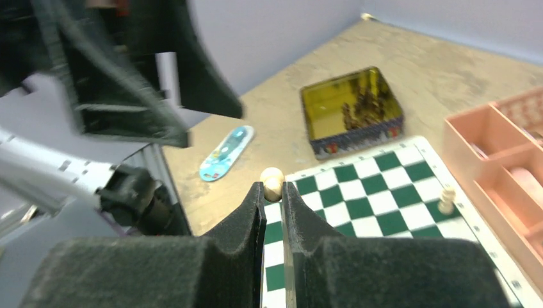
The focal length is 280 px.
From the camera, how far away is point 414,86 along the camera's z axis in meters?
0.578

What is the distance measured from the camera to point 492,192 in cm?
37.9

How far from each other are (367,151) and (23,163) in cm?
55.5

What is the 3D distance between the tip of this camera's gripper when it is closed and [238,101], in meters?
0.121

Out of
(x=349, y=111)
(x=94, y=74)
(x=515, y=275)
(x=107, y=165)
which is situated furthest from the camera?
(x=349, y=111)

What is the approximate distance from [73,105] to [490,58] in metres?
0.703

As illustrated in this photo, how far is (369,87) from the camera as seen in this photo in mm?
601

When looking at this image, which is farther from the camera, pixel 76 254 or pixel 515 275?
pixel 515 275

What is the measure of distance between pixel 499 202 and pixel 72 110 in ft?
1.582

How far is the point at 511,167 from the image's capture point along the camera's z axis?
34.7 centimetres

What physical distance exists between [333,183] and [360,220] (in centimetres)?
8.3

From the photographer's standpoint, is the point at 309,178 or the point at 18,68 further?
the point at 309,178

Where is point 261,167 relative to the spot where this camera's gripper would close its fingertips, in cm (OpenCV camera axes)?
(-2.9, 0.2, 42.4)

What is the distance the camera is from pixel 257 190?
0.411 feet

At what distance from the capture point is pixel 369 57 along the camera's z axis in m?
0.697

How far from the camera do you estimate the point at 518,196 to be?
1.096 feet

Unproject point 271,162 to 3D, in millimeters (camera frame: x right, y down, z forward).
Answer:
(-11, 7, 574)

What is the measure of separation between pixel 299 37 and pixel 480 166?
0.613 meters

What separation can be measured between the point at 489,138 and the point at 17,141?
711mm

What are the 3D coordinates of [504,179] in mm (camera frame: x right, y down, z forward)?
(290, 26, 350)

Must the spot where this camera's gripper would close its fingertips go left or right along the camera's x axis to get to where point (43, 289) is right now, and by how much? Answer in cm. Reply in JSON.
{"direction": "left", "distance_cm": 2.5}

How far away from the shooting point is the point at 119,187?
0.448 m

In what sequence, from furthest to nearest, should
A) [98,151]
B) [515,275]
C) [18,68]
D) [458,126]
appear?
[98,151] > [458,126] > [515,275] > [18,68]

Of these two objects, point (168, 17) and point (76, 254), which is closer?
point (76, 254)

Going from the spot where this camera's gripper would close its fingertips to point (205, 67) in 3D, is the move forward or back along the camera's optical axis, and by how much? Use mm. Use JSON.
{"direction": "forward", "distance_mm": 95}

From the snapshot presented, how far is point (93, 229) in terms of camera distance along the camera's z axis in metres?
0.609

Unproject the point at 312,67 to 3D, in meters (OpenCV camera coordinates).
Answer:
(0.096, -0.245, 0.751)
